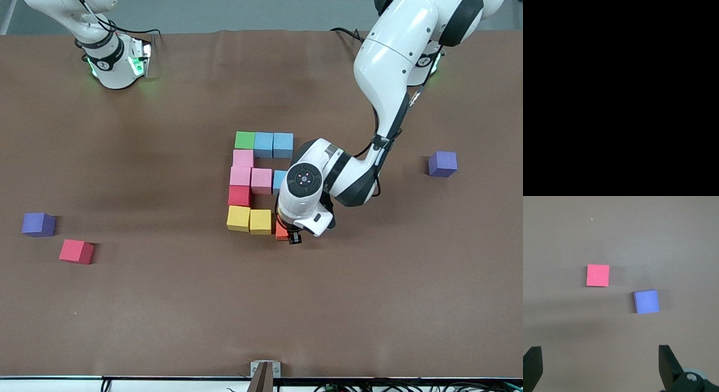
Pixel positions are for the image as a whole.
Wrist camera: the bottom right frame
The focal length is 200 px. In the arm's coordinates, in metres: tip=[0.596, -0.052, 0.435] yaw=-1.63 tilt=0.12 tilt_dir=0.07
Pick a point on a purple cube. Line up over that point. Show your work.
Purple cube: pixel (646, 302)
Where the gripper would land: (611, 297)
Offset right in the picture ≈ 0.097 m
Offset up in the picture ≈ -0.008 m
Picture right, in the arm's axes = (cos(yaw), sin(yaw)) = (cos(-1.63), sin(-1.63)) = (-0.059, -0.998)
Picture up, in the arm's axes = (-sin(yaw), cos(yaw)) = (0.998, -0.059)
Move = offset right × picture right + offset up × picture up = 0.097 × (-0.059, -0.998) + (-0.008) × (0.998, -0.059) = (-0.014, -0.096) m
Goal = tip + move = (0.596, -0.052) + (-0.014, -0.096) = (0.582, -0.148) m
Length of the move = √((-0.014)² + (-0.096)²) = 0.097 m
Lined up to begin with (within 0.02 m)? 0.097 ≥ 0.02, so no
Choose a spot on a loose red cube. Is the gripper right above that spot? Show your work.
Loose red cube: pixel (597, 276)
Where the gripper would land: (611, 297)
Offset right in the picture ≈ -0.034 m
Offset up in the picture ≈ 0.065 m
Picture right, in the arm's axes = (cos(yaw), sin(yaw)) = (cos(-1.63), sin(-1.63)) = (-0.059, -0.998)
Picture up, in the arm's axes = (-sin(yaw), cos(yaw)) = (0.998, -0.059)
Move = offset right × picture right + offset up × picture up = -0.034 × (-0.059, -0.998) + 0.065 × (0.998, -0.059) = (0.067, 0.030) m
Goal = tip + move = (0.596, -0.052) + (0.067, 0.030) = (0.663, -0.022) m
Length of the move = √(0.067² + 0.030²) = 0.073 m
Lined up (within 0.02 m)? 0.073 ≥ 0.02, so no
